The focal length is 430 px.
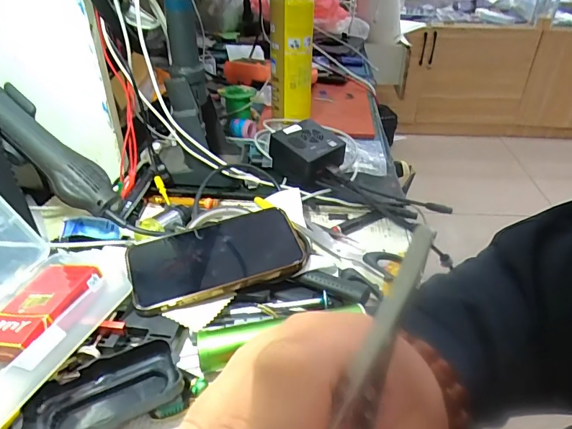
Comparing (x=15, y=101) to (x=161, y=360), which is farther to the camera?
(x=15, y=101)

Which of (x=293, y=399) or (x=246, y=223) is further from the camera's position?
(x=246, y=223)

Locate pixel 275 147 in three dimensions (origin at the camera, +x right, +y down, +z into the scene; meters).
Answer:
(-0.014, -0.091, 0.592)

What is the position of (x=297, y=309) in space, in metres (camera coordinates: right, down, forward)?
(0.011, 0.089, 0.407)

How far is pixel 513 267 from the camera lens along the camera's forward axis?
1.084ft

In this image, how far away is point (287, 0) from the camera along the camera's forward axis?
63.0 centimetres

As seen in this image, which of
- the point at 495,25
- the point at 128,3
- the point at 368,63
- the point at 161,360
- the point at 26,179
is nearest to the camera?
the point at 161,360

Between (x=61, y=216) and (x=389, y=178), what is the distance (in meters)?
0.431

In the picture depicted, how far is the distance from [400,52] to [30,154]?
119.0 cm

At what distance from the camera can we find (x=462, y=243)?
197.1 centimetres

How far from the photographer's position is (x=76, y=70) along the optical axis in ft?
1.597

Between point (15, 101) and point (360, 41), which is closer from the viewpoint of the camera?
point (15, 101)

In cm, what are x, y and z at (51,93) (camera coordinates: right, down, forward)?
(-26.5, -13.7, 50.7)

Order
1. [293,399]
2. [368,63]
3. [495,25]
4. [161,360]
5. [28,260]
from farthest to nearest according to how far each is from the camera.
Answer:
[495,25] > [368,63] > [28,260] > [161,360] > [293,399]

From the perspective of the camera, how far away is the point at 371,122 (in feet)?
2.669

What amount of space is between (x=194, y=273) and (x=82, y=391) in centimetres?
12.8

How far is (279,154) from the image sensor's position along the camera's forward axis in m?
0.594

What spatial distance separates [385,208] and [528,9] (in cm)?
237.5

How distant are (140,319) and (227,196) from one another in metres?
0.226

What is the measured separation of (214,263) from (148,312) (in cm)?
7.2

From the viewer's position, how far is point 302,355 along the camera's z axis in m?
0.116

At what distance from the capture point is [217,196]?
0.579 meters

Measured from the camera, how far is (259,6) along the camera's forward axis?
116.0cm
